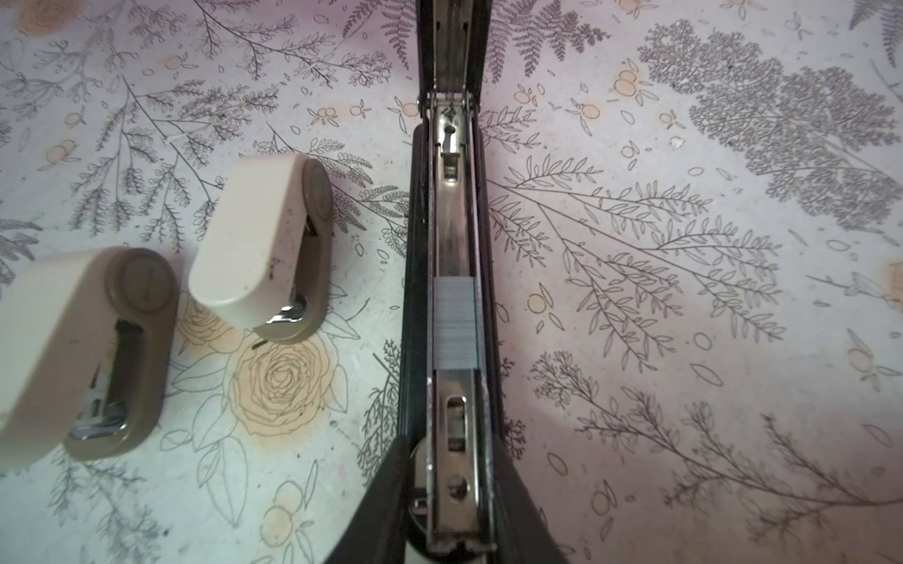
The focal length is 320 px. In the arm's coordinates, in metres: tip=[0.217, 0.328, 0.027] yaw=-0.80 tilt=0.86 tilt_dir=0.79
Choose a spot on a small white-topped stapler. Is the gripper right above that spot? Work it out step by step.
Small white-topped stapler: pixel (89, 304)
Going straight down, the gripper lands at: (442, 454)
Gap right in the image ≈ -0.110 m
Gap up in the image ≈ 0.041 m
Image right, in the arm's axes = (cos(yaw), sin(yaw)) = (cos(-0.80), sin(-0.80)) = (0.697, -0.717)
Image up, in the arm's axes = (-sin(yaw), cos(yaw)) = (0.717, 0.697)
Move = gap right × image right + gap up × image up = -0.110 × (0.697, -0.717) + 0.041 × (0.717, 0.697) = (-0.047, 0.107) m
New position = tip + move = (0.217, 0.328) + (-0.047, 0.107) = (0.170, 0.435) m
Distance to move = √((-0.047)² + 0.107²) = 0.117 m
Lined up (within 0.02 m)? 0.117 ≥ 0.02, so no
